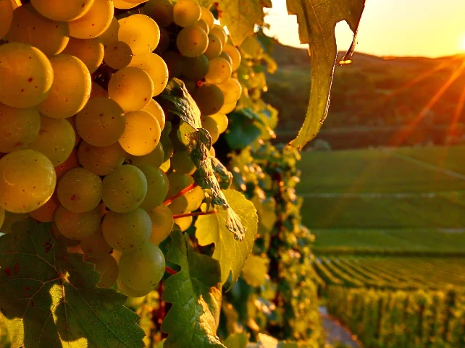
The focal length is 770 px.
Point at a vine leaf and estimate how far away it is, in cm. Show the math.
Position in the image: (224, 239)
Edge pixels: (224, 282), (234, 189)
Size in the image = √((234 − 224)² + (282 − 189)²) = 94 px
Physical size ≈ 3.4 cm
Depth = focal length × physical size ÷ size in the image = 770 × 3.4 ÷ 94 = 27.9 cm
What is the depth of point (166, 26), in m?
0.255
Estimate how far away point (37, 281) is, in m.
0.205
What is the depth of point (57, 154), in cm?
19.6
